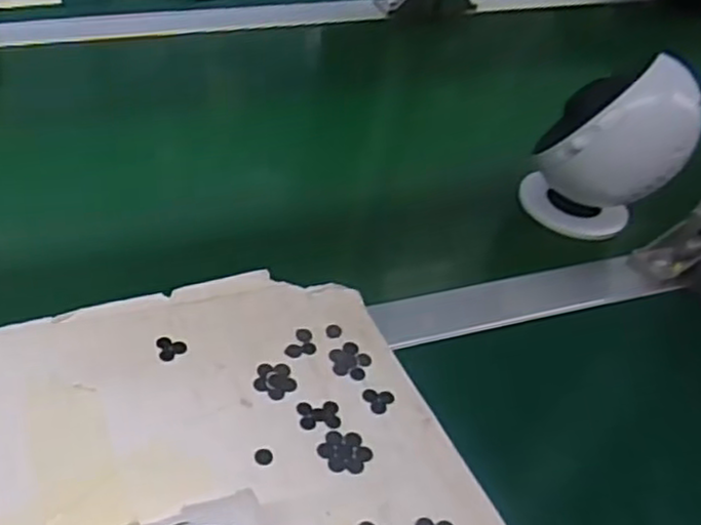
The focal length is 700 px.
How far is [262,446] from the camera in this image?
0.39 m

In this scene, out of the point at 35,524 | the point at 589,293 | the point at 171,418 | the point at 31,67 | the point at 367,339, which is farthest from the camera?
the point at 31,67

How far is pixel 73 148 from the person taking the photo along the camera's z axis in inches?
47.07

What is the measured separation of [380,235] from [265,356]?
2.142 feet

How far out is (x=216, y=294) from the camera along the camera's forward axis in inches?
18.30

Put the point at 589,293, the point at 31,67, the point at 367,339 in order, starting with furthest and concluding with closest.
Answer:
1. the point at 31,67
2. the point at 589,293
3. the point at 367,339

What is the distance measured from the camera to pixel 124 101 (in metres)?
1.23

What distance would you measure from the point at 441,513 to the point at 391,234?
714mm

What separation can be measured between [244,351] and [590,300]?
32.5cm

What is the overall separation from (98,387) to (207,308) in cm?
9.3

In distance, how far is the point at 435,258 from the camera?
105.0 cm

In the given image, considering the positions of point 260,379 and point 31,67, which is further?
point 31,67

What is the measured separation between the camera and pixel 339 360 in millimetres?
450

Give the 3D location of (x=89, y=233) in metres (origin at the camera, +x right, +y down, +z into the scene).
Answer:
(-0.476, -0.051, 1.249)

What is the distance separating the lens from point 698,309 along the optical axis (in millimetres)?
571

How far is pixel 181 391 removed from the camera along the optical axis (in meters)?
0.41

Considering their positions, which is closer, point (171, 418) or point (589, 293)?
point (171, 418)

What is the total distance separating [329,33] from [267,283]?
39.67 inches

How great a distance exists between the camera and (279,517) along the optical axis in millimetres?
355

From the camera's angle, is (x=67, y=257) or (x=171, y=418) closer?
(x=171, y=418)

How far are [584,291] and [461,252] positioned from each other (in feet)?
1.33

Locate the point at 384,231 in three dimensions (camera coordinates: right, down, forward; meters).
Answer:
(0.040, -0.036, 1.077)

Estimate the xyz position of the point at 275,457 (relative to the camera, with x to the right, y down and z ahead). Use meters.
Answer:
(-0.043, 0.111, 0.385)
